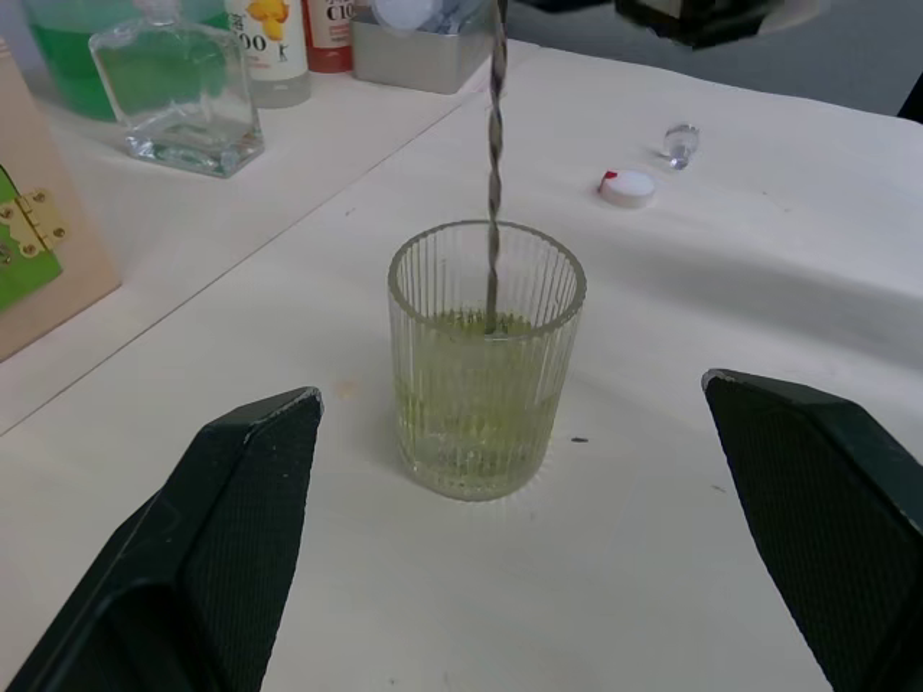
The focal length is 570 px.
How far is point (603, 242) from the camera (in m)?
0.37
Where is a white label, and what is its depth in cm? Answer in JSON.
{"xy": [267, 28], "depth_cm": 45.7}
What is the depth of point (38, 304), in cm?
28.5
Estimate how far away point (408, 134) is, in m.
0.48
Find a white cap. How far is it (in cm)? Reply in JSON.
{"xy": [623, 188], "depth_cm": 40.6}
